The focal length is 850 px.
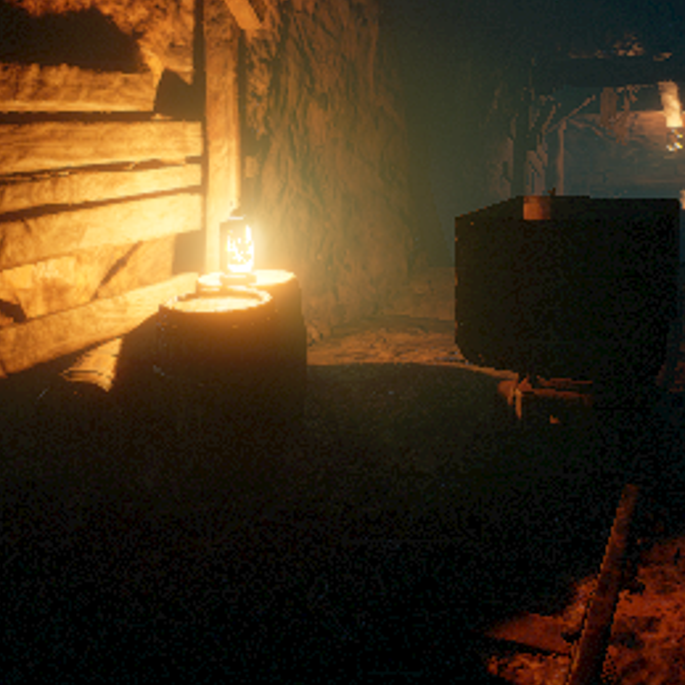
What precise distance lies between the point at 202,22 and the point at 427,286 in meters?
4.05

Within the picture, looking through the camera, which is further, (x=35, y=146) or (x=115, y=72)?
(x=115, y=72)

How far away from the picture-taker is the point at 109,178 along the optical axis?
4.82m

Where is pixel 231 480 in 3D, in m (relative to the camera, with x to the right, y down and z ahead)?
(-0.57, 0.67, 4.52)

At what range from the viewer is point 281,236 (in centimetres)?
779

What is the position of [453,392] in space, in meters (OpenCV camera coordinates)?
(0.78, 0.32, 6.16)

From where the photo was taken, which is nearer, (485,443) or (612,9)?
(485,443)

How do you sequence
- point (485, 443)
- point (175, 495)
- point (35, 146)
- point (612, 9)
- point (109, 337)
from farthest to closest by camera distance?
point (612, 9), point (485, 443), point (109, 337), point (175, 495), point (35, 146)

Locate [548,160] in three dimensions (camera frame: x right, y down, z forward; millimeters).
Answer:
(3903, -3468, 15730)

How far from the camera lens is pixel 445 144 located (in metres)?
11.6

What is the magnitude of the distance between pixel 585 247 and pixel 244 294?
188cm

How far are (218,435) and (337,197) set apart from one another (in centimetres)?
450

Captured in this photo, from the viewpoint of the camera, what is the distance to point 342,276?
8.57 metres

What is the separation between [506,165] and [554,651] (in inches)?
417

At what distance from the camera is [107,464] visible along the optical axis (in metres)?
4.71

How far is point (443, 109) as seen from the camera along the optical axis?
1114 cm

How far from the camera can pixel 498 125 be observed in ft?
43.4

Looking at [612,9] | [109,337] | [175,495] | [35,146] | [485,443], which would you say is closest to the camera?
[35,146]

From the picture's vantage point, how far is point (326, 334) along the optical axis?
8.09 m

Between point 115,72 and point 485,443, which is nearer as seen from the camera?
point 115,72

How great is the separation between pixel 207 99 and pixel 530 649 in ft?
12.3

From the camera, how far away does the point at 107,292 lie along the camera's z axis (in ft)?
19.4

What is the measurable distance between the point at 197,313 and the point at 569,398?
1976mm
